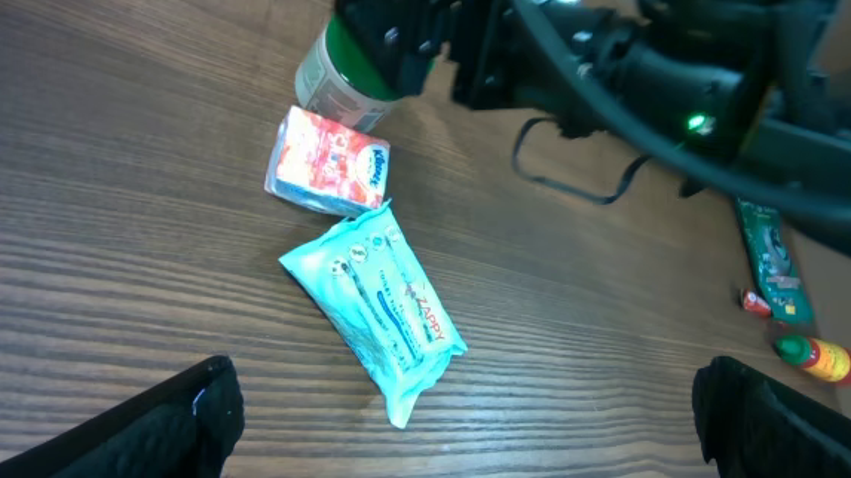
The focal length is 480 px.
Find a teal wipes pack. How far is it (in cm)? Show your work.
Pixel: (357, 269)
Opposite edges: (331, 228), (436, 379)
Size in pixels = √((436 - 331)² + (379 - 228)²) = 184 px
Actual size ≈ 11.7 cm
Distance from the camera = focal length · actual size / size in pixels = 480 · 11.7 / 184 = 30.5 cm
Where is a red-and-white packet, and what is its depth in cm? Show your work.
Pixel: (327, 174)
Opposite edges: (274, 146), (383, 188)
Size in pixels = √((383 - 274)² + (188 - 146)²) = 117 px
Actual size ≈ 7.2 cm
Distance from the camera = focal length · actual size / size in pixels = 480 · 7.2 / 117 = 29.5 cm
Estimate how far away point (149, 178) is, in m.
0.26
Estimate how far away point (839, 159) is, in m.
0.16
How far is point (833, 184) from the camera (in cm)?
16.8
